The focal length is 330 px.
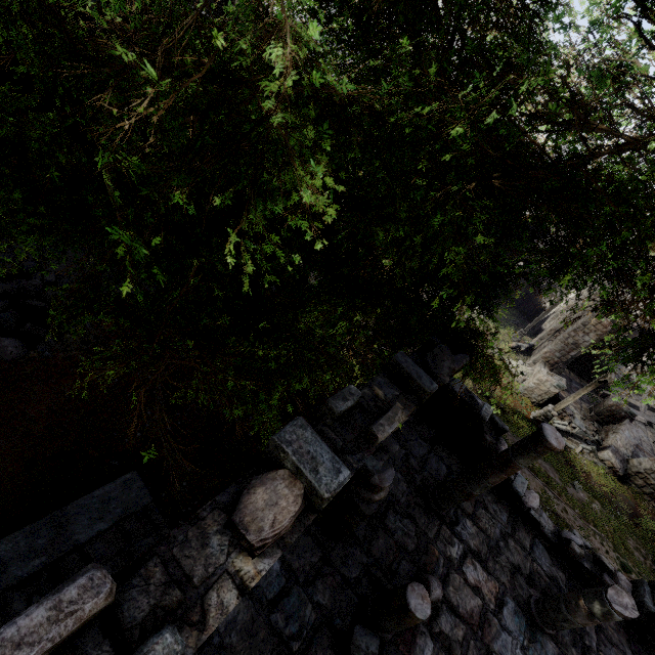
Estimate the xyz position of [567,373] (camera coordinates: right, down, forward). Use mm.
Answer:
(19328, 3668, 26375)

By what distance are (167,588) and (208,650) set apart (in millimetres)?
4707

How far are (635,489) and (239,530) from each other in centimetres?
2497

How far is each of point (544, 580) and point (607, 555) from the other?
749cm

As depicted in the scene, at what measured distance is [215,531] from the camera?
261 cm

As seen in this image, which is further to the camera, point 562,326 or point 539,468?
point 562,326

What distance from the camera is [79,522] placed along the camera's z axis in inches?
229

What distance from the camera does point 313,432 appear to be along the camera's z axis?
3420 mm

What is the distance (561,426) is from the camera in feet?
63.3

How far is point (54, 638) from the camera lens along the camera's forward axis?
5.76 ft

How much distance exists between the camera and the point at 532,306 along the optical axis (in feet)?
119

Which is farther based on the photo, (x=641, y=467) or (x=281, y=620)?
(x=641, y=467)

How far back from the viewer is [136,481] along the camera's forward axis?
661 centimetres

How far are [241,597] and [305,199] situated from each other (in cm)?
286

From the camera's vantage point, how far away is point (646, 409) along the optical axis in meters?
26.6

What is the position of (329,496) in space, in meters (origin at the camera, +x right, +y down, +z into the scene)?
(0.01, 1.53, 2.96)

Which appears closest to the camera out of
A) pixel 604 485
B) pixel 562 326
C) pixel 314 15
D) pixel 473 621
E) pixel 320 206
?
pixel 320 206

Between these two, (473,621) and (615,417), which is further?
(615,417)

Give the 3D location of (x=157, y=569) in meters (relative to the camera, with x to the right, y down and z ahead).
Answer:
(-1.20, 1.70, 2.30)

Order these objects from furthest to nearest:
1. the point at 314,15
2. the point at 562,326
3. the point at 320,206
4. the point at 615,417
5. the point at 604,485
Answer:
the point at 562,326, the point at 615,417, the point at 604,485, the point at 314,15, the point at 320,206

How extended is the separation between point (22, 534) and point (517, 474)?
41.2 feet

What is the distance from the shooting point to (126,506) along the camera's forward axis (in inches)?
247

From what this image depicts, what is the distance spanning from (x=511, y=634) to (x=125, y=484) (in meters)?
9.41
